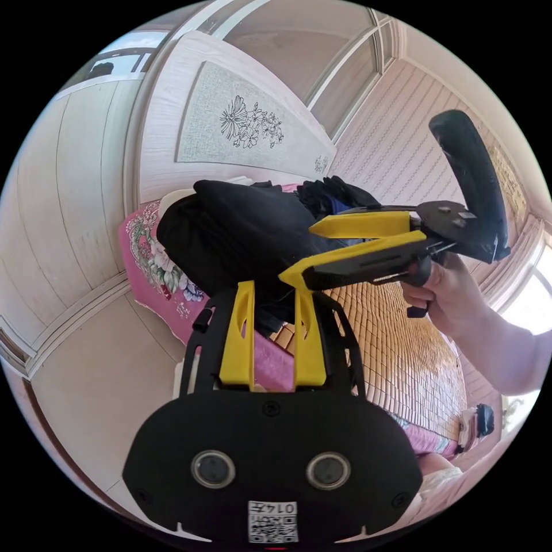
Which has the lower depth value, the surface at column 318, row 340 or the surface at column 166, row 336?
Answer:
surface at column 318, row 340
The surface at column 166, row 336 is how far from the surface at column 164, row 190, in meters? No need to be exact. Just the number.
Answer:
0.59
How far into the scene is the surface at column 257, row 172, counting from the camera, in meters? No need to be exact. Just the number.
Answer:
0.68
